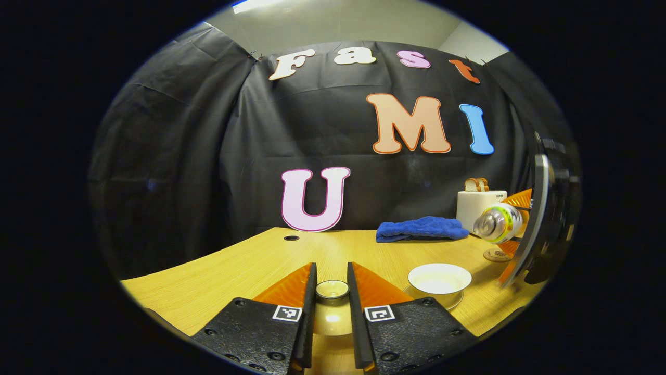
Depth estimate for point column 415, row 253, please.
34.7 centimeters.
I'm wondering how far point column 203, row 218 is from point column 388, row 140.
80.1 centimeters.
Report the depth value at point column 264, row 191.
66.8 centimeters.
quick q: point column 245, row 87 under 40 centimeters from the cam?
No.
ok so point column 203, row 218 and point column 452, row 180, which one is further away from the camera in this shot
Point column 452, row 180.
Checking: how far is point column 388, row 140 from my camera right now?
62.2 centimeters.
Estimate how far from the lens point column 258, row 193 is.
65.8 centimeters.
